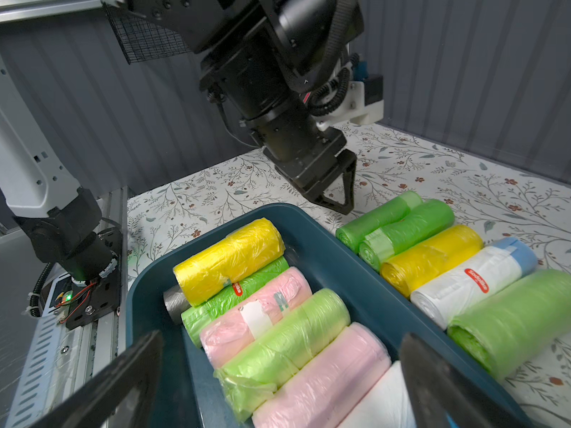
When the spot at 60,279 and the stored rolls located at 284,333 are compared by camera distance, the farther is the spot at 60,279.
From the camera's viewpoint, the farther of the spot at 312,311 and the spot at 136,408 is the spot at 312,311.
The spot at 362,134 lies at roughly 68.3 centimeters from the camera.
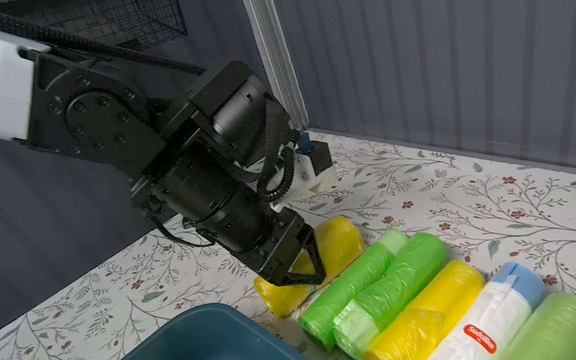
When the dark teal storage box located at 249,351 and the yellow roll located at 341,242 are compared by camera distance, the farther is the yellow roll.
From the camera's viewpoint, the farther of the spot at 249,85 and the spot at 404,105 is the spot at 404,105.
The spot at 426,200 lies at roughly 49.2 centimeters from the camera.
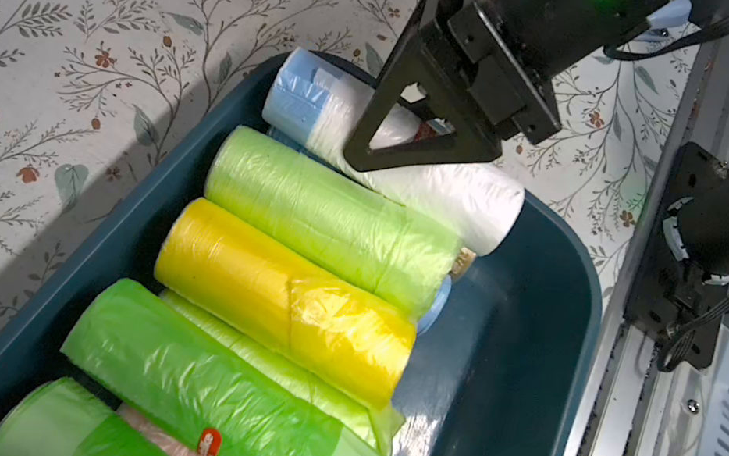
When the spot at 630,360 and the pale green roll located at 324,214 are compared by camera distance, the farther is the spot at 630,360.
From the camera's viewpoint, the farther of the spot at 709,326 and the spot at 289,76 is the spot at 709,326.
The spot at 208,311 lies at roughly 24.9 centimeters from the camera.
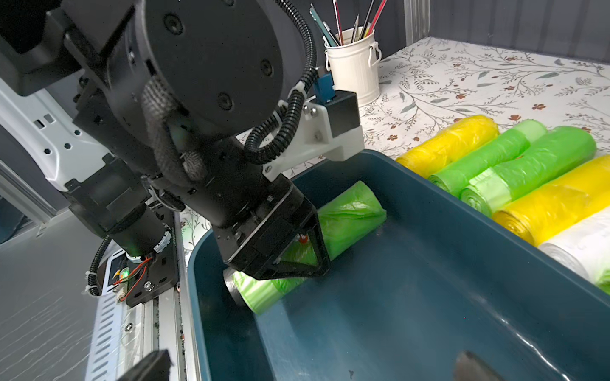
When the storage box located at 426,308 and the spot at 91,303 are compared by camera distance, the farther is the spot at 91,303.
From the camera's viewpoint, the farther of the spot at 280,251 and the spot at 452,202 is the spot at 452,202.
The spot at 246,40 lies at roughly 11.6 centimeters from the camera.
